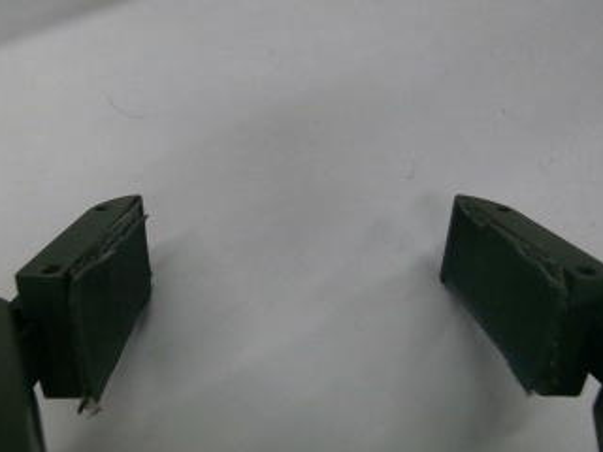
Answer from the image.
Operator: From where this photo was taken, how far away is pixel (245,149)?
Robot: The camera is 12.4 centimeters from pixel (245,149).
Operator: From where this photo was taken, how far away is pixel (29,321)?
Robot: The camera is 6.0 centimeters from pixel (29,321).
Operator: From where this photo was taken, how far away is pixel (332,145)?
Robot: The camera is 12.6 centimeters from pixel (332,145).
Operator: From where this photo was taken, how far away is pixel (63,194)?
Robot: The camera is 11.4 centimeters from pixel (63,194).
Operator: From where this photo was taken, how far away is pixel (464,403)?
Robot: The camera is 9.5 centimeters from pixel (464,403).
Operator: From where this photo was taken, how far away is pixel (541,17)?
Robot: The camera is 15.7 centimeters from pixel (541,17).
